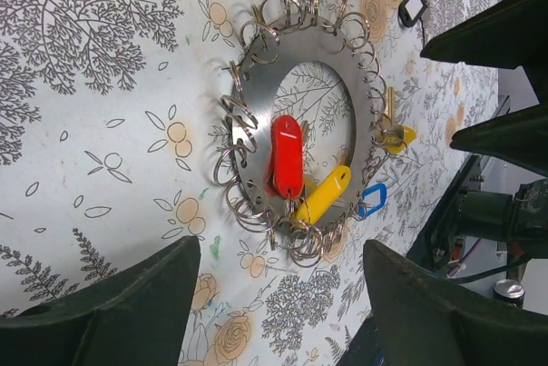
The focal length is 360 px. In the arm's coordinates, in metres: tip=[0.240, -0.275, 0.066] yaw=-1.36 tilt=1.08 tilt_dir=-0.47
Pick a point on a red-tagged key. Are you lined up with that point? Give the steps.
Red-tagged key: pixel (287, 153)
Spot straight below the gripper: (208, 230)
Offset right in the picture ≈ 0.047 m
Offset up in the picture ≈ 0.039 m
Picture right, in the arm's axes = (cos(yaw), sin(yaw)) = (cos(-1.36), sin(-1.36)) = (0.209, -0.978)
Picture up, in the arm's axes = (-sin(yaw), cos(yaw)) = (0.978, 0.209)
Move = offset right × picture right + offset up × picture up = 0.047 × (0.209, -0.978) + 0.039 × (0.978, 0.209) = (0.048, -0.038) m
Target = tip + move = (0.240, -0.275) + (0.048, -0.038) = (0.288, -0.313) m
Distance to move = √(0.048² + (-0.038)²) = 0.061 m
Lined up (within 0.02 m)? 0.061 ≥ 0.02, so no
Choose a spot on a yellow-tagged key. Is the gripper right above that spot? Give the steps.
Yellow-tagged key: pixel (324, 194)
Spot straight below the gripper: (208, 230)
Offset right in the picture ≈ 0.073 m
Offset up in the picture ≈ 0.014 m
Picture right, in the arm's axes = (cos(yaw), sin(yaw)) = (cos(-1.36), sin(-1.36)) = (0.209, -0.978)
Picture up, in the arm's axes = (-sin(yaw), cos(yaw)) = (0.978, 0.209)
Move = offset right × picture right + offset up × picture up = 0.073 × (0.209, -0.978) + 0.014 × (0.978, 0.209) = (0.029, -0.068) m
Target = tip + move = (0.240, -0.275) + (0.029, -0.068) = (0.269, -0.343) m
Distance to move = √(0.029² + (-0.068)²) = 0.074 m
Lined up (within 0.02 m)? 0.074 ≥ 0.02, so no
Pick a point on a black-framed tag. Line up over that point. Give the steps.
Black-framed tag: pixel (413, 5)
Spot straight below the gripper: (208, 230)
Offset right in the picture ≈ 0.213 m
Offset up in the picture ≈ 0.170 m
Picture right, in the arm's axes = (cos(yaw), sin(yaw)) = (cos(-1.36), sin(-1.36)) = (0.209, -0.978)
Picture up, in the arm's axes = (-sin(yaw), cos(yaw)) = (0.978, 0.209)
Move = offset right × picture right + offset up × picture up = 0.213 × (0.209, -0.978) + 0.170 × (0.978, 0.209) = (0.211, -0.173) m
Target = tip + move = (0.240, -0.275) + (0.211, -0.173) = (0.451, -0.448) m
Distance to move = √(0.211² + (-0.173)²) = 0.273 m
Lined up already (within 0.02 m)? 0.273 ≥ 0.02, so no
